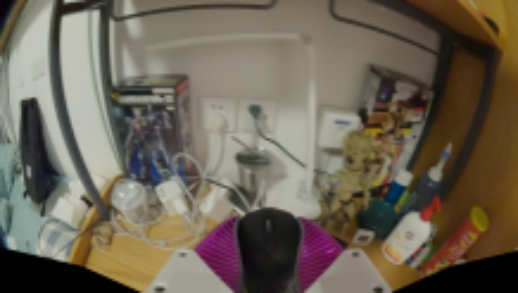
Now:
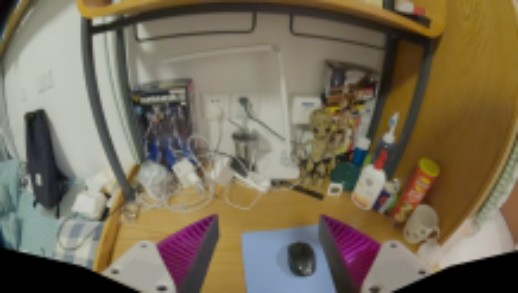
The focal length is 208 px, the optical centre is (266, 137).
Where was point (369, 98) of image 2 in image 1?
[418, 121]
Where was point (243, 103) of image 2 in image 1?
[254, 114]
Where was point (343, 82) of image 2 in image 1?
[391, 96]
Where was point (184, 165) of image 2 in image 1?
[170, 188]
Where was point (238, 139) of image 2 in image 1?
[244, 162]
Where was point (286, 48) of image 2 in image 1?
[318, 43]
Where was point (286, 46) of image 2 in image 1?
[319, 40]
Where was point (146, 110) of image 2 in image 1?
[125, 113]
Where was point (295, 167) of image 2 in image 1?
[316, 204]
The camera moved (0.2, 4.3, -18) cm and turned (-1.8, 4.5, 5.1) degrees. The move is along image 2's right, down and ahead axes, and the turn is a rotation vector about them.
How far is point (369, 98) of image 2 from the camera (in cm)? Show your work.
Match in image 1: (418, 121)
Lens distortion: too large to triangulate
Estimated depth ~ 63.9 cm
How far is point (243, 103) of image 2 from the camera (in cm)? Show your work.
Match in image 1: (254, 114)
Lens distortion: small
With the camera's turn undone = (254, 114) rotated by (1.8, -4.5, -5.1) degrees = (235, 109)
Shift in x = 235 - 243 = -8 px, too small to triangulate
Estimated depth ~ 65.8 cm
